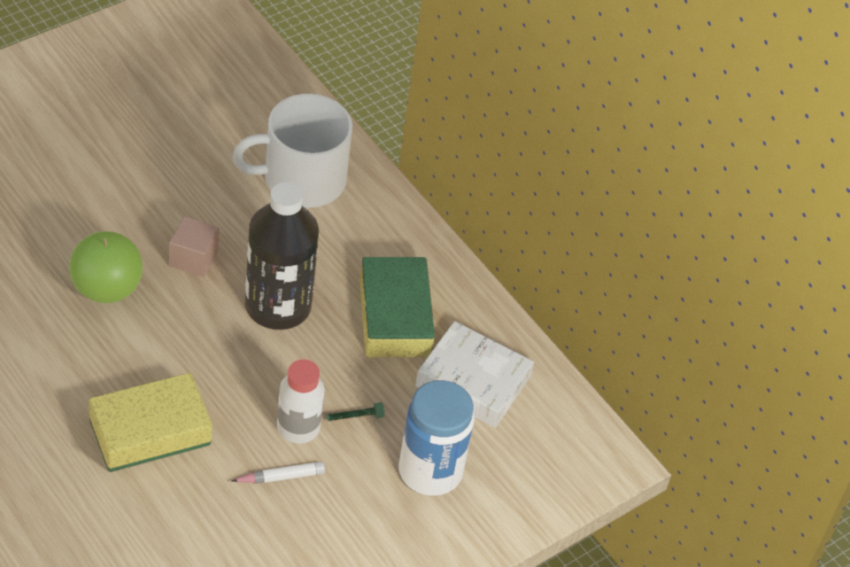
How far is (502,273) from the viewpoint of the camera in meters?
2.81

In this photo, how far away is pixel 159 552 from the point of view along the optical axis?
1.88 metres

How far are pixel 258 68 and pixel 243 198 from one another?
19.3 cm

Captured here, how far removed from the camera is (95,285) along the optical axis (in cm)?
200.4

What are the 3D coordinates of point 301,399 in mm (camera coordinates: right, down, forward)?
(-116, 108, 1916)

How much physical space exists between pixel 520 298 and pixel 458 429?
3.114 ft

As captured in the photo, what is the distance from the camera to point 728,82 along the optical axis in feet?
7.25

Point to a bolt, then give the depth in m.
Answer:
(359,413), 1.983 m

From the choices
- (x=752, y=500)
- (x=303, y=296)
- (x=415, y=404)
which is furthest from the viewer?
(x=752, y=500)

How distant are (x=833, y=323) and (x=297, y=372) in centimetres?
65.0

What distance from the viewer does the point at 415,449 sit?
6.209ft

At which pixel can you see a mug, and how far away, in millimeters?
[308, 135], 2190 millimeters

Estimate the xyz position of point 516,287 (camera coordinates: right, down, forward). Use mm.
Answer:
(125, 5, 2797)

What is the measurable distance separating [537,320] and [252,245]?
87.7 centimetres

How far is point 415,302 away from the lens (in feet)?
6.70

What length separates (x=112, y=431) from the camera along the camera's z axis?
1.91 m

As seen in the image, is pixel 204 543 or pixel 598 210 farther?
pixel 598 210

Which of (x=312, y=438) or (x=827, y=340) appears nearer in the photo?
(x=312, y=438)

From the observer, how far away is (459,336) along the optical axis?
2.03 metres
